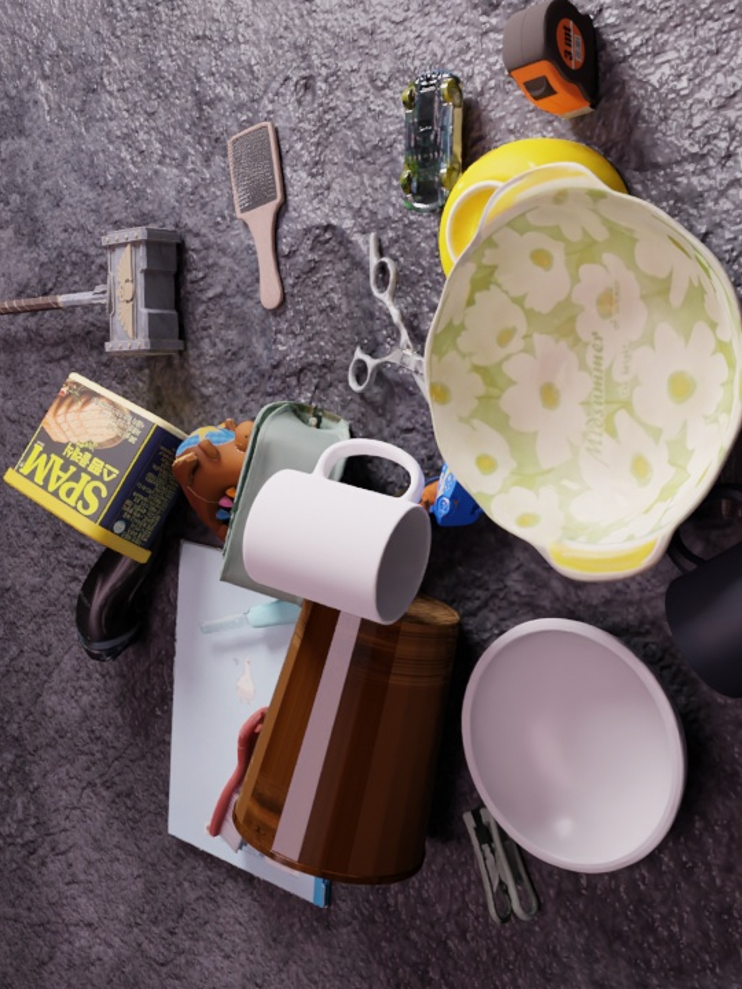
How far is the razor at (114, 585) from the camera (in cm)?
105.3
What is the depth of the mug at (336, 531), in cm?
77.2
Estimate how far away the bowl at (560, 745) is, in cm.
75.3
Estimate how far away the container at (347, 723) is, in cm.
83.3
